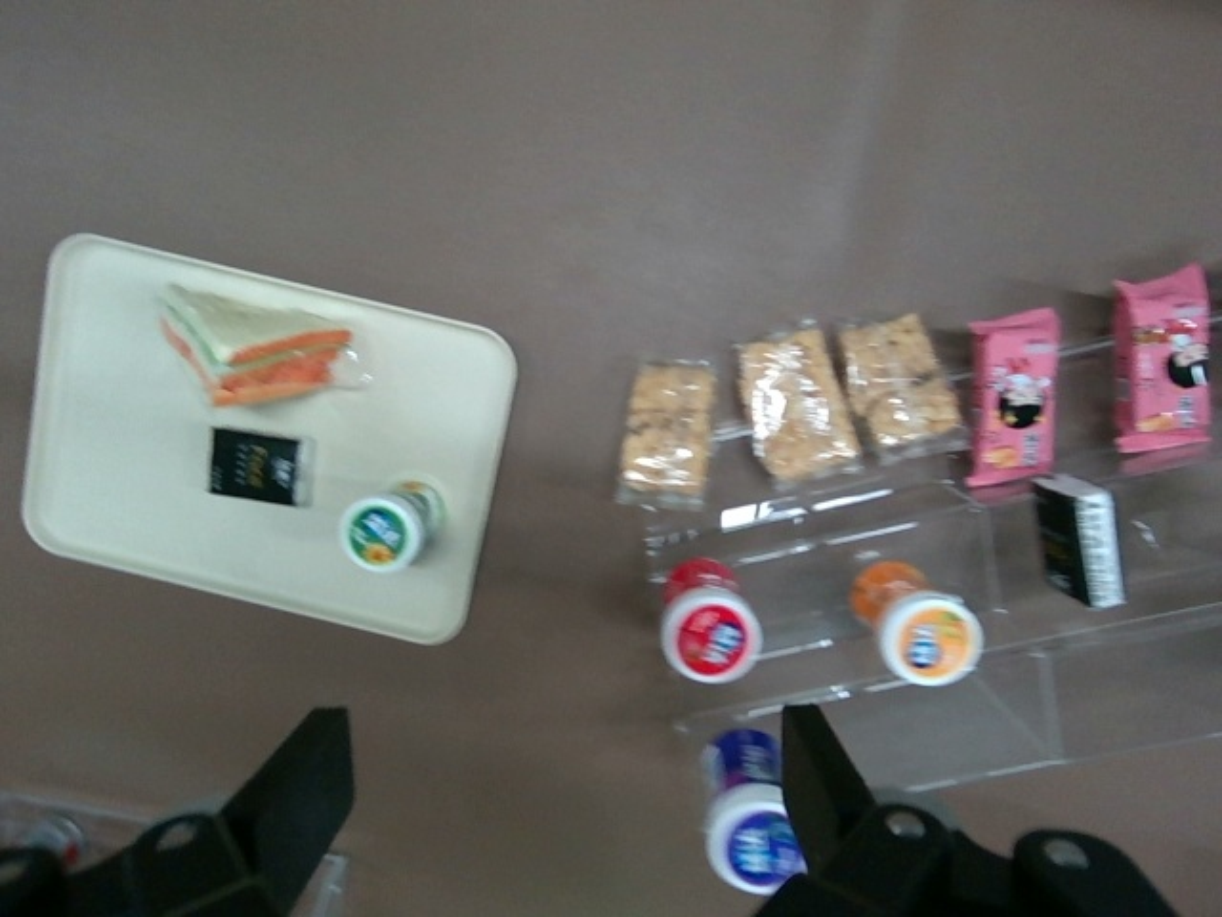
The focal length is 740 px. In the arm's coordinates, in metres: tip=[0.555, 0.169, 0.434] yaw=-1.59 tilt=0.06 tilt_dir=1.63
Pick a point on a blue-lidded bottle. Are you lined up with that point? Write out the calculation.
Blue-lidded bottle: pixel (751, 826)
Where the gripper would land: (639, 462)
Gap right in the image ≈ 0.062 m
Gap up in the image ≈ -0.168 m
Image right, in the arm's axes = (cos(yaw), sin(yaw)) = (cos(-1.59), sin(-1.59)) = (-0.019, -1.000)
Image up, in the arm's axes = (-sin(yaw), cos(yaw)) = (1.000, -0.019)
Move = gap right · image right + gap up · image up = 0.062 · (-0.019, -1.000) + (-0.168) · (1.000, -0.019) = (-0.169, -0.059) m
Goal = tip + move = (0.555, 0.169) + (-0.169, -0.059) = (0.386, 0.110) m
Distance to move = √((-0.169)² + (-0.059)²) = 0.179 m
Lined up (within 0.02 m)? 0.179 ≥ 0.02, so no
